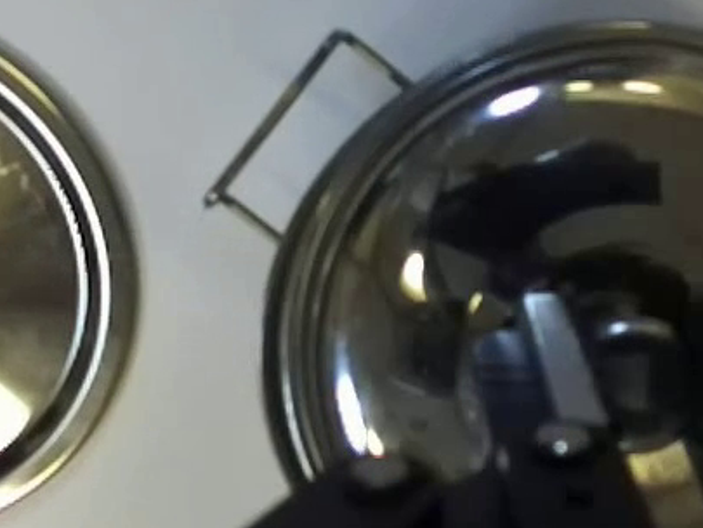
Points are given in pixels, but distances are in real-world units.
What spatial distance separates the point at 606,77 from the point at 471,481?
79 millimetres

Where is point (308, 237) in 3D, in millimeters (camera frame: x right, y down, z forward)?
(-6, -4, 194)

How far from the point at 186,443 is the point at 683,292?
108 millimetres

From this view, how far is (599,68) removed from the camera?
0.19m

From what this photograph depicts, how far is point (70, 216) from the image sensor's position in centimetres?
22.9

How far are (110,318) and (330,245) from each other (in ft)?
0.20

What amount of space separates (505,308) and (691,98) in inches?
1.66

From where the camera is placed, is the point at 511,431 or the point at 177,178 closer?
the point at 511,431

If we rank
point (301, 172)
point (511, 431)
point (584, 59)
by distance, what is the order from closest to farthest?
point (511, 431) → point (584, 59) → point (301, 172)

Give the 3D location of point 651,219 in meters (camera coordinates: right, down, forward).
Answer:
(0.045, -0.007, 0.187)

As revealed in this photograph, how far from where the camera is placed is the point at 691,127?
0.19m

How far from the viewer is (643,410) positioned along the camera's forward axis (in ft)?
0.55

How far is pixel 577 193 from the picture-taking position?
0.616 ft

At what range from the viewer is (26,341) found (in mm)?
236

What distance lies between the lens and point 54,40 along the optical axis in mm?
222

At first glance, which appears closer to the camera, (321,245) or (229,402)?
(321,245)

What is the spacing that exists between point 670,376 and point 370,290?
4.9cm

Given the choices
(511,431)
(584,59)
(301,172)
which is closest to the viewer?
(511,431)

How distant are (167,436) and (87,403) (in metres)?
0.02

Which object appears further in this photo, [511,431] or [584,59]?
[584,59]

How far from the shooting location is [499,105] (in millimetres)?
189

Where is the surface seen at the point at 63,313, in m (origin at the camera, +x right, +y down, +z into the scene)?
(-0.052, 0.009, 0.234)

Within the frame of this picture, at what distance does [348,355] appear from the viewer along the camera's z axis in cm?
19.7
